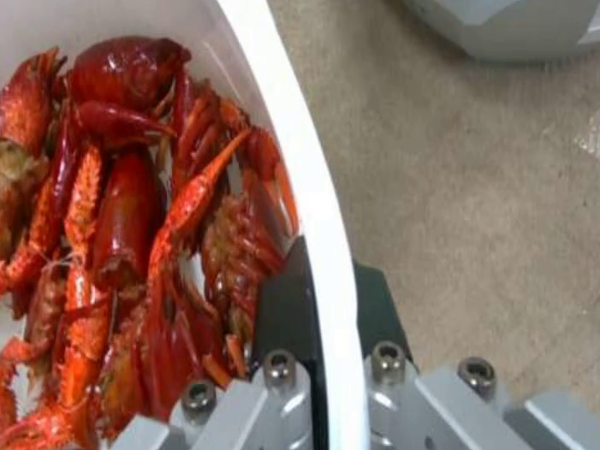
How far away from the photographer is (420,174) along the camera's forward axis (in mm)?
701

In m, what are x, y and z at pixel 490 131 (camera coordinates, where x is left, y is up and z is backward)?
(-0.299, 0.111, -0.673)

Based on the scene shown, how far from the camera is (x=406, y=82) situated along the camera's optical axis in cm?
71.1

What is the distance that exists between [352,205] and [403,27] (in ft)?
0.791

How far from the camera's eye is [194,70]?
0.167 metres

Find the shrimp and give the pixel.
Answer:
(117,244)

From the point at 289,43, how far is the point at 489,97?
349 millimetres

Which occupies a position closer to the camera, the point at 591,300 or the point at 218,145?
the point at 218,145

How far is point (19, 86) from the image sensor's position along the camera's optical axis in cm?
17.2

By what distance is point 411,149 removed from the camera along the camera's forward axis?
0.706 meters

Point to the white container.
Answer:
(280, 116)

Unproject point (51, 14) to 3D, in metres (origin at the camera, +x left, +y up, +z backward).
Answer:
(0.106, 0.067, -0.171)

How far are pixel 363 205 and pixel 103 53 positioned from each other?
602mm

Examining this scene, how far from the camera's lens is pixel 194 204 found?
16.1 centimetres

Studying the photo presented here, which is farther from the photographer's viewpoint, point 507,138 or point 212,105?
point 507,138

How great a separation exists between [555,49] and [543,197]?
0.532 feet

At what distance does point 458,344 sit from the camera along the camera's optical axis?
0.681 metres

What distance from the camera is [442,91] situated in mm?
694
